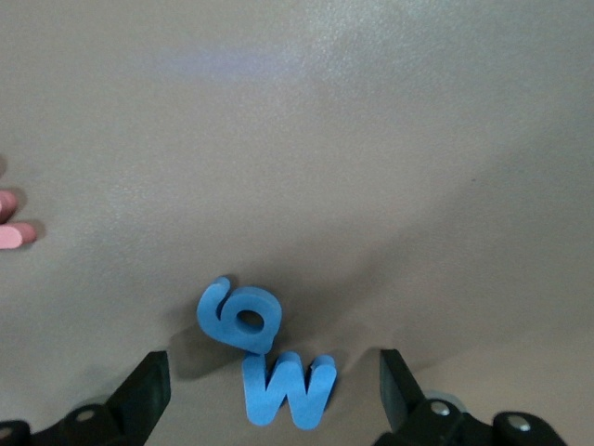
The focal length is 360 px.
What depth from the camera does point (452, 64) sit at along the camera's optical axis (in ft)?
0.42

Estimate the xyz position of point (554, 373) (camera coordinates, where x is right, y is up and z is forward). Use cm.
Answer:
(11.0, -6.4, 15.3)

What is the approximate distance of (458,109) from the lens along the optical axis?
5.17 inches

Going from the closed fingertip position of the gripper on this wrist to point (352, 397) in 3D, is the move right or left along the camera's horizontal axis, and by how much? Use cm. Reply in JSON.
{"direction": "right", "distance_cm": 3.4}

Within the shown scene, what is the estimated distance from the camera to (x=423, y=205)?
0.455 ft

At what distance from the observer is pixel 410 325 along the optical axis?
14.9 centimetres

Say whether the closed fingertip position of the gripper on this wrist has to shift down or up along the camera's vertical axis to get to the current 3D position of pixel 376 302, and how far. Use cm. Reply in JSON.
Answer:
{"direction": "up", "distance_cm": 2.8}

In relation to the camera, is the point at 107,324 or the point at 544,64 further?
the point at 107,324

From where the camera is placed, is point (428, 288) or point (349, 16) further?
point (428, 288)

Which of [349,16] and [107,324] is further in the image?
[107,324]

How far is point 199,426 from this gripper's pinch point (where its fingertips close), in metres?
0.04

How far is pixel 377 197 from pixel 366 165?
1.3 cm

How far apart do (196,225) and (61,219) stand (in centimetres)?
5.3

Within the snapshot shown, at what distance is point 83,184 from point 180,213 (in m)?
0.04

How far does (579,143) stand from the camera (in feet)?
0.44

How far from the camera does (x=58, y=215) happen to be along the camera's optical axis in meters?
0.14

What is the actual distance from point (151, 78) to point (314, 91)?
0.194 feet

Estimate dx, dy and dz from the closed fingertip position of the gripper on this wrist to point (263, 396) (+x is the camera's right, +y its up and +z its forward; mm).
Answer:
(-4, -11, -17)

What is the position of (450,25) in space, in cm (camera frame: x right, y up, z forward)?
(5.4, 7.0, 12.6)

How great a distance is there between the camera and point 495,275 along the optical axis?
14.4cm

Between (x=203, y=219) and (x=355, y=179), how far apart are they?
0.198ft

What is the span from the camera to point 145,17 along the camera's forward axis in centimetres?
12.5

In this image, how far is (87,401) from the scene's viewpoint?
156mm

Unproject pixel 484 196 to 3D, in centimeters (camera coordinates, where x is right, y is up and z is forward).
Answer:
(7.2, 1.1, 13.8)

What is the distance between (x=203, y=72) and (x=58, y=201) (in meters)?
0.07
